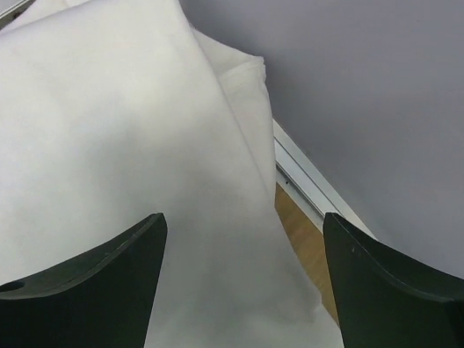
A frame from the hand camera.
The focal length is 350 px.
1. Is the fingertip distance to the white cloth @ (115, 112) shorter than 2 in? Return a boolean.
False
